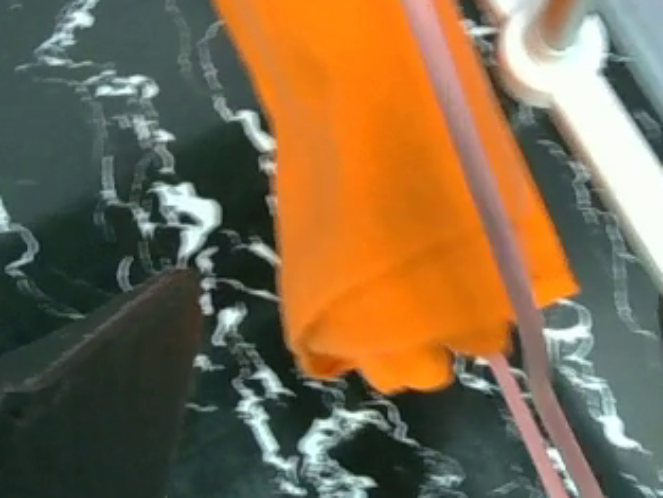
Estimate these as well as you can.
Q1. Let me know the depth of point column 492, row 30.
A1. 462 millimeters

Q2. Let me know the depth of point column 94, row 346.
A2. 110 millimeters

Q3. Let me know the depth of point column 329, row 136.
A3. 209 millimeters

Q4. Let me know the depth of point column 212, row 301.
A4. 455 millimeters

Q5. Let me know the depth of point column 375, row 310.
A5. 212 millimeters

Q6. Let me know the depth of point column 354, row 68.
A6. 203 millimeters

